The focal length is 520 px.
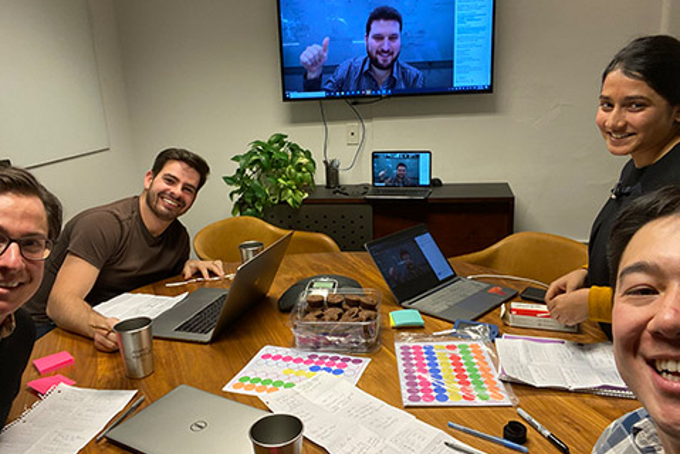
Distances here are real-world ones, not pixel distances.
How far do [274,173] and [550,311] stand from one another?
2201 millimetres

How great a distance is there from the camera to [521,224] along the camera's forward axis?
3.57 m

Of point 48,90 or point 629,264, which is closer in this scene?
point 629,264

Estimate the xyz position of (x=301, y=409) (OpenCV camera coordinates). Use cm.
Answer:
(-8, 39, 110)

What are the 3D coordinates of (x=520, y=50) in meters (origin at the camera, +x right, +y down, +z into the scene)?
(1.13, -1.11, 3.32)

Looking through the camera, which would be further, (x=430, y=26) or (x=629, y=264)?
(x=430, y=26)

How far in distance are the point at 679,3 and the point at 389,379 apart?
10.1 ft

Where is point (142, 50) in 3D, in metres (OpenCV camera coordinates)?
(-1.42, -1.27, 3.78)

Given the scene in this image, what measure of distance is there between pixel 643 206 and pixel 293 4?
305 centimetres

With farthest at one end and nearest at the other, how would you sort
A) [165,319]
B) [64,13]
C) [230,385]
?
[64,13] → [165,319] → [230,385]

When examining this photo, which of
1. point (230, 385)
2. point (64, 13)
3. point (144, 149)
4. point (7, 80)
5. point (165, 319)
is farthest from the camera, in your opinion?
point (144, 149)

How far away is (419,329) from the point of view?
1.50 meters

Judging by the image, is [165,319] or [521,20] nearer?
[165,319]

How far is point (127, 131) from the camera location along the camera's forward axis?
389cm

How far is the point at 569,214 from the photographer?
350 centimetres

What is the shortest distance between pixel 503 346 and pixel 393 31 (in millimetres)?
2524

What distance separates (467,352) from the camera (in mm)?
1347

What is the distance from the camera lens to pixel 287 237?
1669 millimetres

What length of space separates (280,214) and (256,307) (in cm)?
166

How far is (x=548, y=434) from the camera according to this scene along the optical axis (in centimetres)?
101

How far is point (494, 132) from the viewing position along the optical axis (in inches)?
137

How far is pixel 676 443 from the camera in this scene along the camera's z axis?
67cm

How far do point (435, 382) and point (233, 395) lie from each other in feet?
1.54
